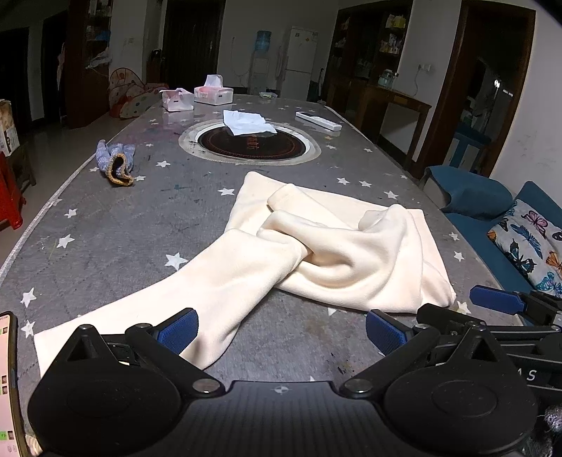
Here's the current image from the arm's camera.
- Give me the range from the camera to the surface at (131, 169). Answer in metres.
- Approximately 0.380 metres.
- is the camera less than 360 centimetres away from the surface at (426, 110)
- Yes.
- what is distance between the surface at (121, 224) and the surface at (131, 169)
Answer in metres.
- Approximately 0.159 metres.
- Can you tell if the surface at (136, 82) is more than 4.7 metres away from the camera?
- No.
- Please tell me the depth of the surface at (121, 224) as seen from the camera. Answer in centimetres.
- Approximately 27.8 centimetres.
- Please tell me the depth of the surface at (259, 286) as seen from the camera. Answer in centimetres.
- Approximately 21.4 centimetres.
